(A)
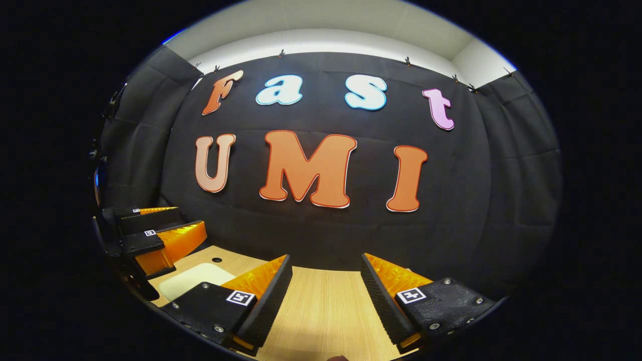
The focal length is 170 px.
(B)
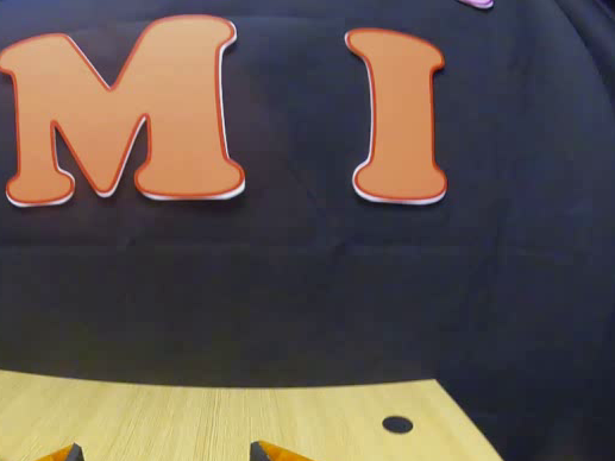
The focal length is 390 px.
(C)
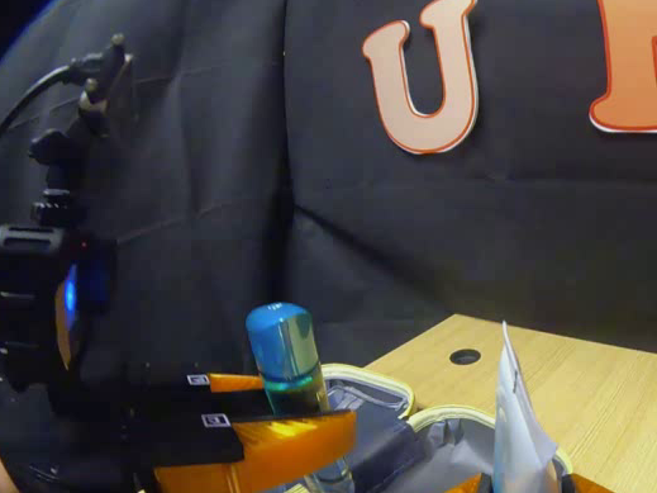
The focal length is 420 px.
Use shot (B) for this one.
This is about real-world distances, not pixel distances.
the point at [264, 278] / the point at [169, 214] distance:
17.3 cm
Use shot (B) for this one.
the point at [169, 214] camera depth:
49.7 cm
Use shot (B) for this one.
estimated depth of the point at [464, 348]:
67.4 cm
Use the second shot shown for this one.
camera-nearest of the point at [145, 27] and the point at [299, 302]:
The point at [145, 27]
